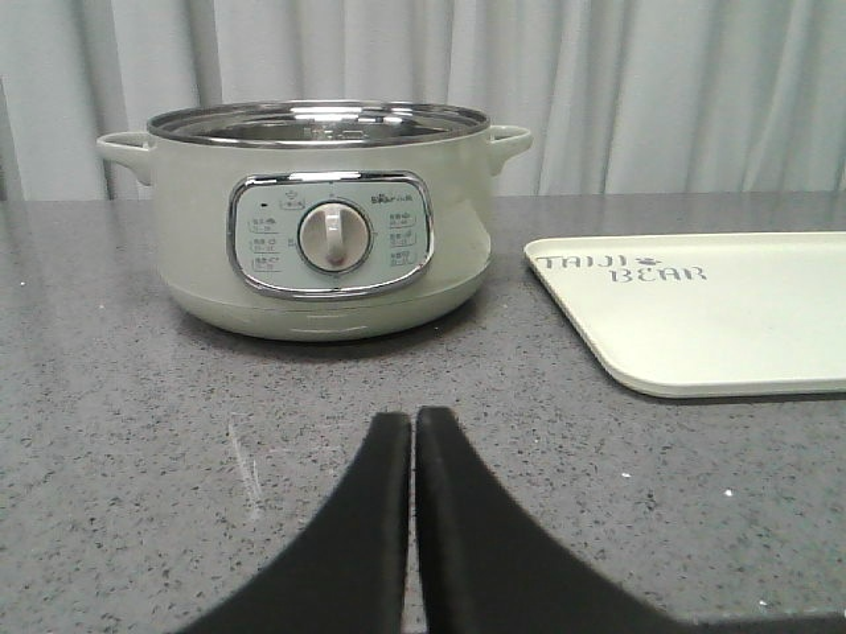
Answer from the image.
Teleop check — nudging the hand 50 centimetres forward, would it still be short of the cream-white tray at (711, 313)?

Nope.

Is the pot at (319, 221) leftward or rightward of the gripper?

It's left for the pot at (319, 221).

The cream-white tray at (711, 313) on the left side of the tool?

Nope.

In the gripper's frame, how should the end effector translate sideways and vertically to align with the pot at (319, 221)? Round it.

The gripper should go 5 centimetres left and 3 centimetres down.

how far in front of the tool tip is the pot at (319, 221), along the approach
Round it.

Approx. 25 centimetres.

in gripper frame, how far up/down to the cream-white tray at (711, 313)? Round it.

The gripper should go 12 centimetres down.

